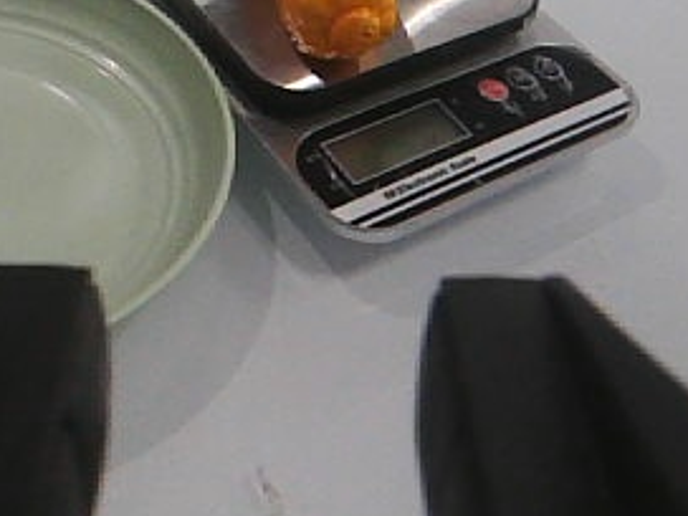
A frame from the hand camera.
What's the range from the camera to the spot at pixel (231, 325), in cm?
41.3 cm.

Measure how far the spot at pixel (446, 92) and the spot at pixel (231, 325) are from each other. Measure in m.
0.125 m.

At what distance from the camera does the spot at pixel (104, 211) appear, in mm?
424 mm.

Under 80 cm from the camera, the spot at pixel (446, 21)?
Yes.

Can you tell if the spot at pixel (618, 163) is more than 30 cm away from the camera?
Yes.

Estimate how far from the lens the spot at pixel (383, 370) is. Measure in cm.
41.2 cm.

